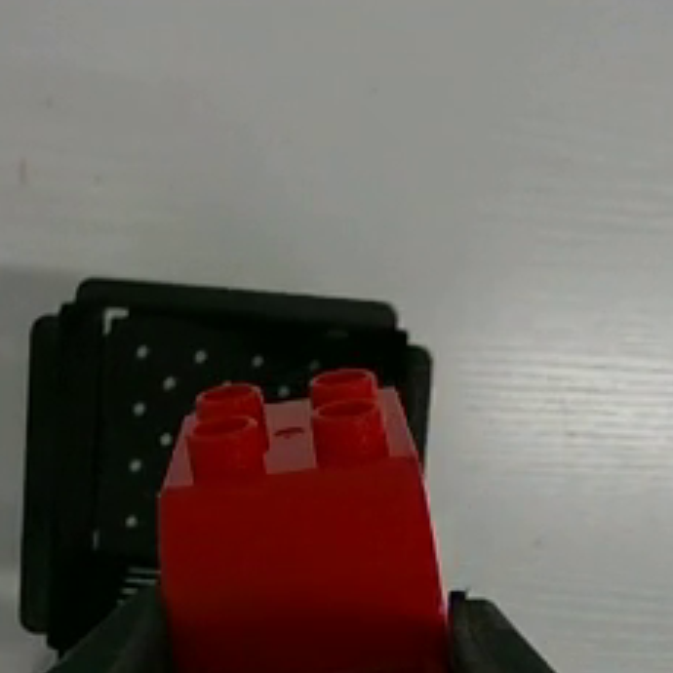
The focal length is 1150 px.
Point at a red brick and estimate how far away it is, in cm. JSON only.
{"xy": [302, 563], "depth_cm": 13.7}
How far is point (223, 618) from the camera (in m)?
0.137
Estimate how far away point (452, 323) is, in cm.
35.7
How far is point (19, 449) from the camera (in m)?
0.344
